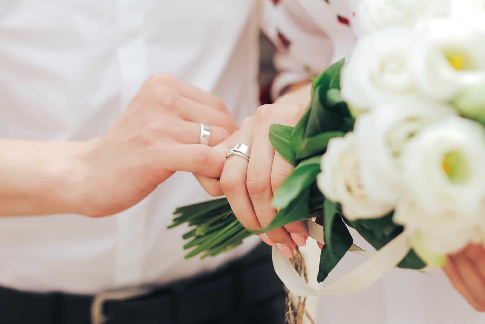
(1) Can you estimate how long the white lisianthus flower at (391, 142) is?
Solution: about 64 mm
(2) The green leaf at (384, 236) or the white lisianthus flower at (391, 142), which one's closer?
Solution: the white lisianthus flower
